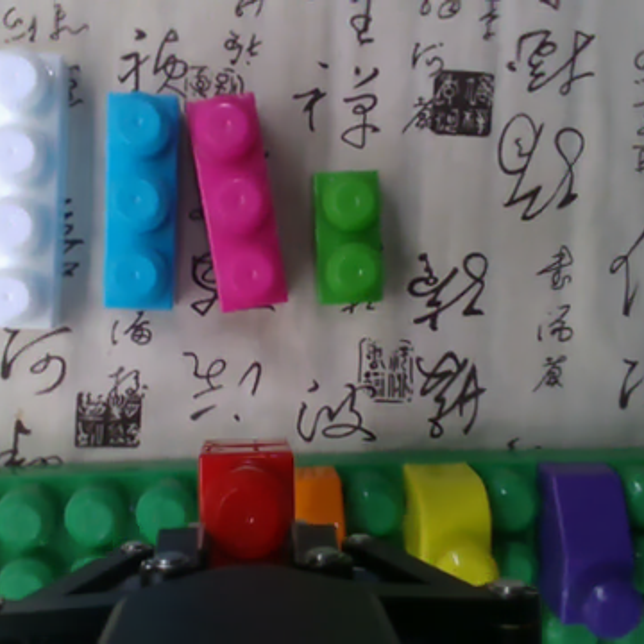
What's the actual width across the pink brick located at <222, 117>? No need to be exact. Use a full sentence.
The estimated width of the pink brick located at <222, 117> is 3 cm.
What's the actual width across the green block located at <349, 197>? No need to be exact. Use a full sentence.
The estimated width of the green block located at <349, 197> is 3 cm.
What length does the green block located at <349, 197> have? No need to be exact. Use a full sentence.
Tip to tip, the green block located at <349, 197> measures about 6 cm.
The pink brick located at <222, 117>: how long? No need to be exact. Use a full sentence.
At full length, the pink brick located at <222, 117> measures close to 9 cm.
